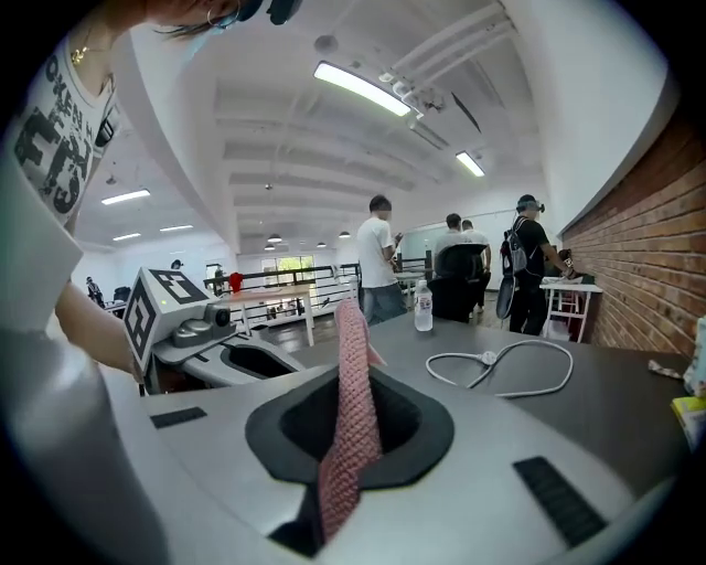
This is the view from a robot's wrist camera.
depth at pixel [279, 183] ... 3.7 meters
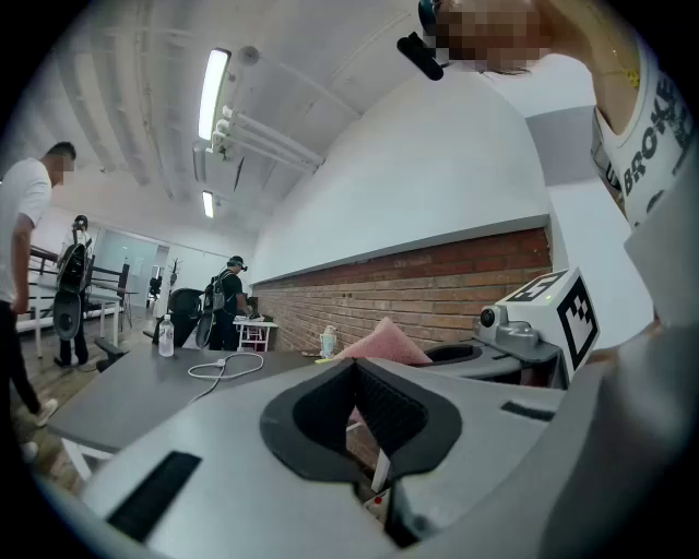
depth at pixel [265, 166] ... 2.4 meters
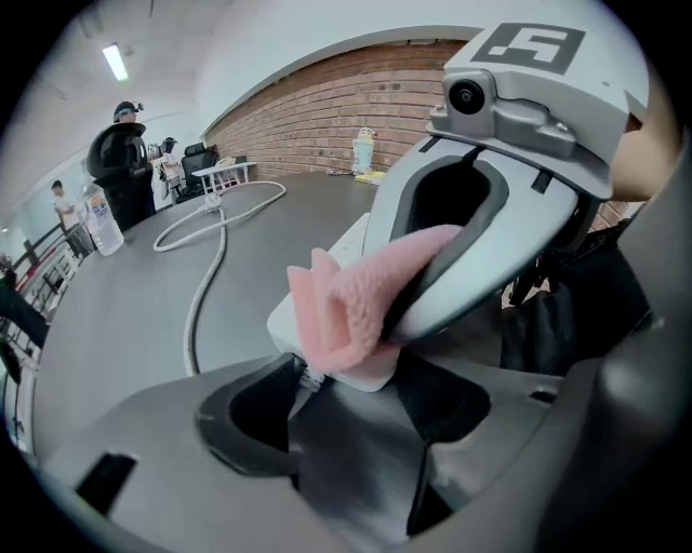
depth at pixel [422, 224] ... 0.1 meters
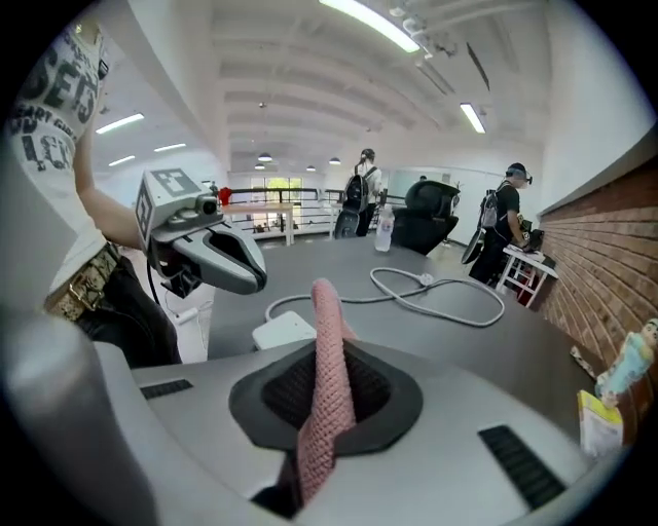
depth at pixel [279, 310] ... 0.3 meters
